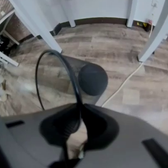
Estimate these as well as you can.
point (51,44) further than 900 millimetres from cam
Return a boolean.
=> false
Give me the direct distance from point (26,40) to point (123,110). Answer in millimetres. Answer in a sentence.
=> Point (26,40) and point (123,110) sit about 2315 millimetres from each other.
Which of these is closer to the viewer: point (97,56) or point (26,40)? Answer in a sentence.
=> When point (97,56) and point (26,40) are compared by distance to the camera, the closer is point (97,56).
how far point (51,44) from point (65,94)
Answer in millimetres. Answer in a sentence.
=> The segment joining point (51,44) and point (65,94) has a length of 437 millimetres.
